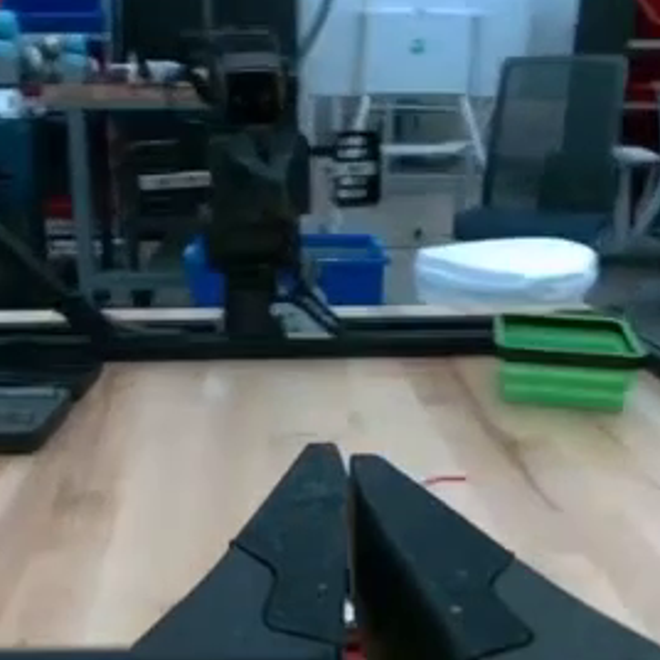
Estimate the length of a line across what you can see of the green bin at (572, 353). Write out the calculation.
True span ≈ 10.7 cm
Edges: (501, 362), (643, 362)
Span in pixels = 643 − 501 = 142 px
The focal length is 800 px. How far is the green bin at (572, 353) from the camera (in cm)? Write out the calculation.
Depth = focal length × true span ÷ span in pixels = 800 × 10.7 ÷ 142 = 60.3 cm
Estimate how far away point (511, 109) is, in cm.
300.3
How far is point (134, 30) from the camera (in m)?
4.20
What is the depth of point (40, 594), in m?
0.41
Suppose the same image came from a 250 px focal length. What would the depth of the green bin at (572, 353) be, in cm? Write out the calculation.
Depth = focal length × true span ÷ span in pixels = 250 × 10.7 ÷ 142 = 18.8 cm
